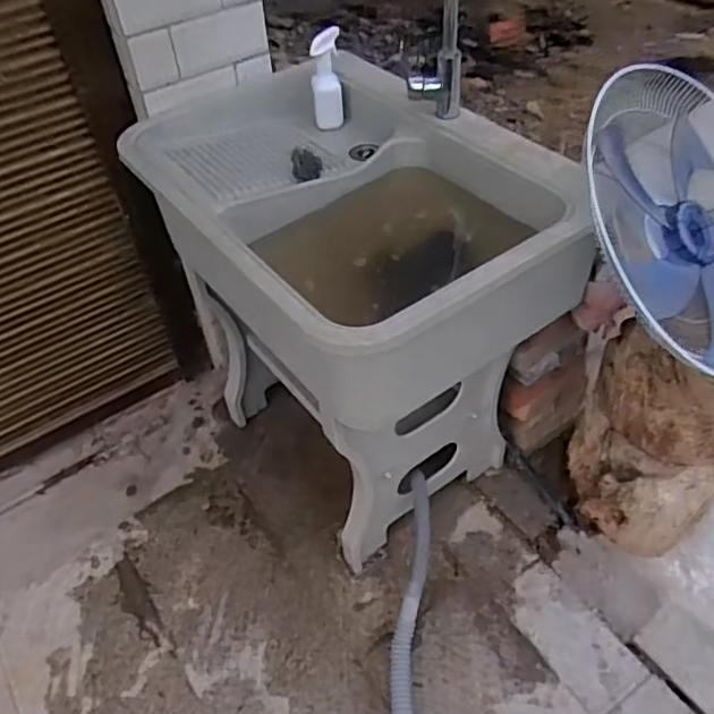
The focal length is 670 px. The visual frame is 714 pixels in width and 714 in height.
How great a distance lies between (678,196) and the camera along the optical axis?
99.8cm

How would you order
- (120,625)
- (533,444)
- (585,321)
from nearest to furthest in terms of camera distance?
(585,321) < (120,625) < (533,444)

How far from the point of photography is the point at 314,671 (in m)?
1.29

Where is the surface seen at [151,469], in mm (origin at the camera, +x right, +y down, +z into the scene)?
(-489, 268, 1593)

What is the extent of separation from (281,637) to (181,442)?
21.31 inches

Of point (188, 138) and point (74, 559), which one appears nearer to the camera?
point (188, 138)

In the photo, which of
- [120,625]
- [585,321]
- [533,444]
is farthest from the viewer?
[533,444]

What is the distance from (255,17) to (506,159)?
56.3 centimetres

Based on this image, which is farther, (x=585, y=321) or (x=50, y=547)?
(x=50, y=547)

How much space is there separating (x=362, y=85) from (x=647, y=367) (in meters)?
0.76

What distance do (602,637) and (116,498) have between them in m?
1.08

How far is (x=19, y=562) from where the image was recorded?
142.8 centimetres

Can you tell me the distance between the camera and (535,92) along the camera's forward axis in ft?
8.77

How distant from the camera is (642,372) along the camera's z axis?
1.13 meters

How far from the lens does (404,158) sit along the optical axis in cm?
124.3

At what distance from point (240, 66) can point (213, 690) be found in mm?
1199

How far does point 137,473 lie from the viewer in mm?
1582

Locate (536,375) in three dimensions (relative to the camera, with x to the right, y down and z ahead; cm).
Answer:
(36.3, 3.8, 135.5)

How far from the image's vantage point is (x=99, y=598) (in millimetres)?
1387

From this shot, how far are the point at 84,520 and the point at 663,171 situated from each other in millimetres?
1344

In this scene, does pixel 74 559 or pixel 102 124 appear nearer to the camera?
pixel 102 124

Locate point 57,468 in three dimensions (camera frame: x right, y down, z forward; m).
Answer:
(-0.707, 0.263, 1.580)

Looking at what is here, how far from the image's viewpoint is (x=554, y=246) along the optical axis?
2.989 ft
